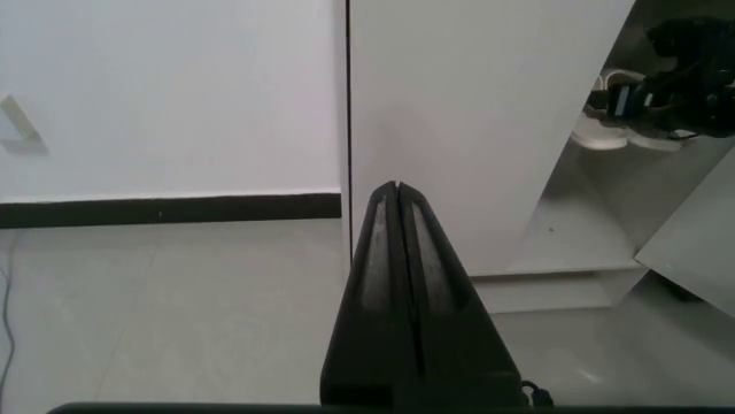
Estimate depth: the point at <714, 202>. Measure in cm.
39.9

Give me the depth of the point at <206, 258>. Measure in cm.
63.4

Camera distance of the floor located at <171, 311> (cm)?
57.5

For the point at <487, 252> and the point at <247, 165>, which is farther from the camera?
point at <247, 165>

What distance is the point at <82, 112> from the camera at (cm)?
52.9

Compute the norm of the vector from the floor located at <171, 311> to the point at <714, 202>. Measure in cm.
72.5

